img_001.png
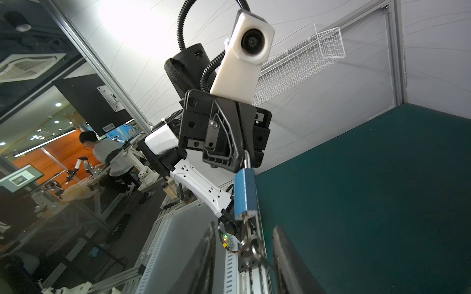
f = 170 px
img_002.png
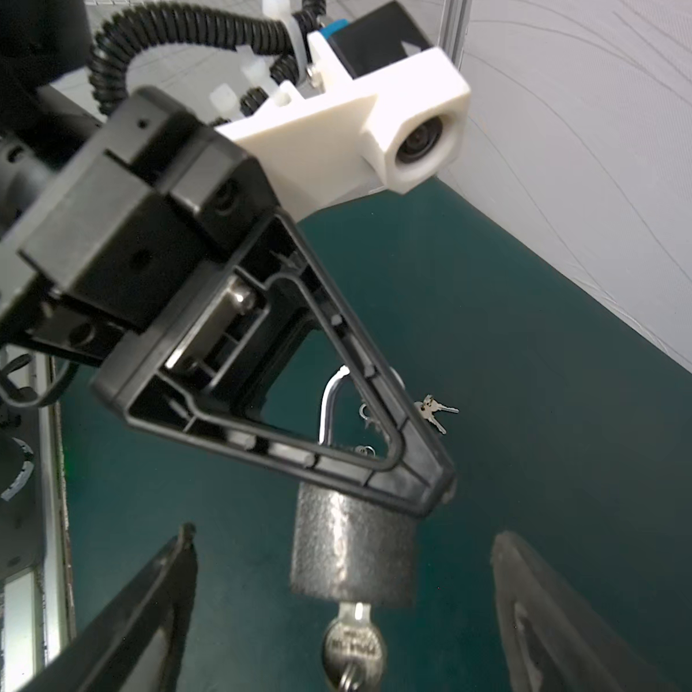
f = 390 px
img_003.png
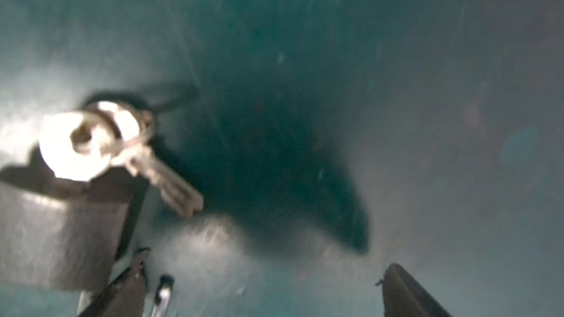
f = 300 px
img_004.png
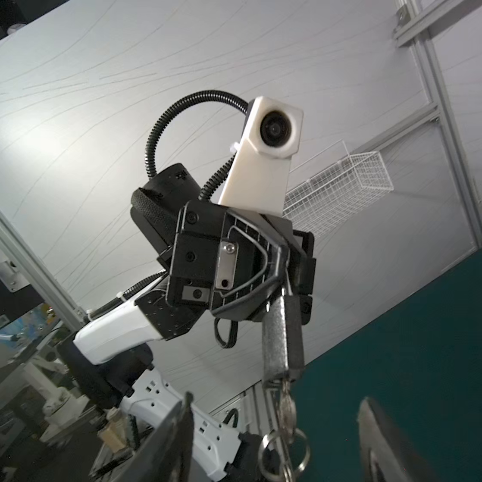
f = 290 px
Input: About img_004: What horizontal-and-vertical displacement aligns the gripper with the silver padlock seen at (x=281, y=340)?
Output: right 0.3 cm / up 0.7 cm
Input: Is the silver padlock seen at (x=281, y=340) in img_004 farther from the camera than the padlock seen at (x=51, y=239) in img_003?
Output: yes
